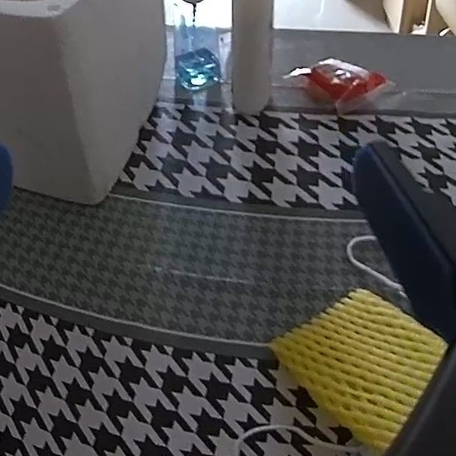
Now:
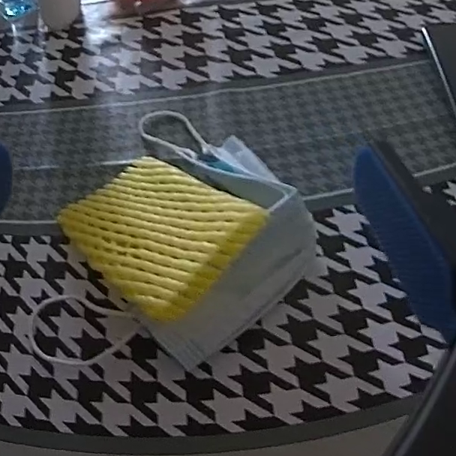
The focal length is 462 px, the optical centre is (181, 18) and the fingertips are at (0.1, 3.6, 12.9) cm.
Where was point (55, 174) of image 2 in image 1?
[261, 291]
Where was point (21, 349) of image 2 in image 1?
out of view
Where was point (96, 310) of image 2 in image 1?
[303, 437]
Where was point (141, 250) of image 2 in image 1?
[376, 395]
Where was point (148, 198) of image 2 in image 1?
[375, 339]
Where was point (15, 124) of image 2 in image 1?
[210, 224]
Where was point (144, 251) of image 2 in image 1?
[380, 397]
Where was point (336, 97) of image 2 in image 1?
out of view
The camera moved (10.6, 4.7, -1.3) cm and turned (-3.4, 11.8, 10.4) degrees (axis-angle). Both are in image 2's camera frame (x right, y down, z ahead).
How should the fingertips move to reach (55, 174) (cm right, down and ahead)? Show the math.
Match in image 1: (261, 291)
Lens distortion: too large to triangulate
Depth by eye ≈ 27.3 cm
Right of the camera ≈ -8.0 cm
Down from the camera ≈ 9.9 cm
From the fingertips = (right, down, depth) − fingertips = (-8.0, 9.9, 27.3) − (0.1, 3.6, 12.9) = (-8.1, 6.3, 14.4) cm
Between the fingers? no
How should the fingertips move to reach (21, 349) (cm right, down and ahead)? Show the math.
Match in image 1: out of view, so can't triangulate
Depth by eye ≈ 17.0 cm
Right of the camera ≈ -7.7 cm
Down from the camera ≈ 16.0 cm
From the fingertips = (right, down, depth) − fingertips = (-7.7, 16.0, 17.0) − (0.1, 3.6, 12.9) = (-7.8, 12.4, 4.1) cm
Between the fingers? no
